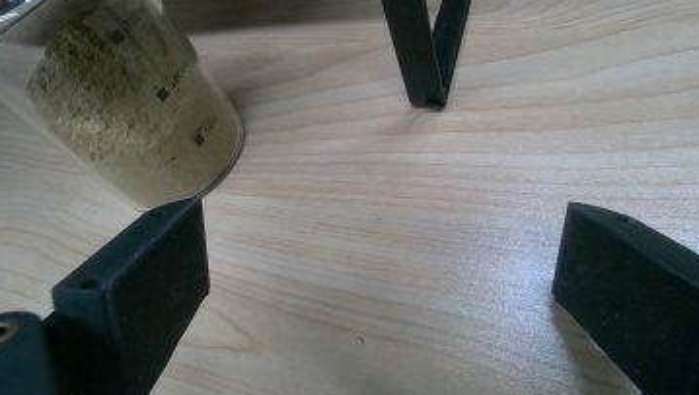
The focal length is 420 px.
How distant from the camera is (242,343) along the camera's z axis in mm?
107

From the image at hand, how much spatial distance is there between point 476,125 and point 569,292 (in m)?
0.059

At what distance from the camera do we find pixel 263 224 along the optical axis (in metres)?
0.127

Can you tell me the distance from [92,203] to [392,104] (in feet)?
0.380

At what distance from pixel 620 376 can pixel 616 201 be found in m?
0.040

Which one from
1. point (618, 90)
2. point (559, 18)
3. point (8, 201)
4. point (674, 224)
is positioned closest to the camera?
point (674, 224)

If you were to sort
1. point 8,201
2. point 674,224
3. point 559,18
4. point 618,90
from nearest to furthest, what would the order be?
point 674,224, point 618,90, point 559,18, point 8,201

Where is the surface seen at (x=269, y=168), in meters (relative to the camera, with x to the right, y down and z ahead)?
(-0.026, -0.010, 0.140)

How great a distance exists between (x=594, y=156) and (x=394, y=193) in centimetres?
5.3

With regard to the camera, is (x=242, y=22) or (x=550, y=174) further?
(x=242, y=22)

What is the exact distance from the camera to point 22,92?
0.105 m

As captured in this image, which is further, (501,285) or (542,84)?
(542,84)

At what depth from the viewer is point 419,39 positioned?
0.368 ft

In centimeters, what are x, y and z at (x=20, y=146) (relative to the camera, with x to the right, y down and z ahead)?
(-15.5, -2.4, 19.4)

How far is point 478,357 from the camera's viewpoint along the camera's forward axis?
9.1 cm

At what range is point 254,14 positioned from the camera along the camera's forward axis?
20.1cm

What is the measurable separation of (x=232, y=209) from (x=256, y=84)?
2.36 inches

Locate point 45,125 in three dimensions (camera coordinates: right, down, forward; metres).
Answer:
(-0.085, -0.020, 0.115)

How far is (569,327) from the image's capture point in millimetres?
89

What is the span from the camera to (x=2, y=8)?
8.9 centimetres

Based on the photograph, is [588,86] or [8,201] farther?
[8,201]

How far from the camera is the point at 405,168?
0.124 m

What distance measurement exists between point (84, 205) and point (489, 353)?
0.147m
